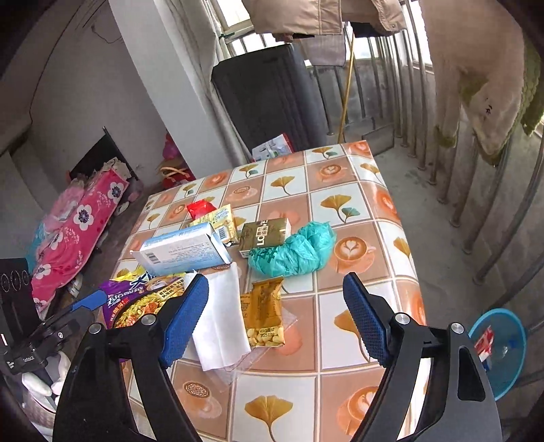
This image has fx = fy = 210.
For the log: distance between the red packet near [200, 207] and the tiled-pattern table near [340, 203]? 27.2 centimeters.
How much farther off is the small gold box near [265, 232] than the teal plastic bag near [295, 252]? 6.5 centimeters.
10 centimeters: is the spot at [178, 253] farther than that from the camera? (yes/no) Yes.
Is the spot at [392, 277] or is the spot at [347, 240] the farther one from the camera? The spot at [347, 240].
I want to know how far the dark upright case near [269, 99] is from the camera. 96.3 centimeters.
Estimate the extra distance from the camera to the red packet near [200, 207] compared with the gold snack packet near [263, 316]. 19.2 centimeters.
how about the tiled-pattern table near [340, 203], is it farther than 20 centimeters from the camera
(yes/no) Yes.
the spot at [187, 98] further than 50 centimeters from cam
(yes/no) Yes.
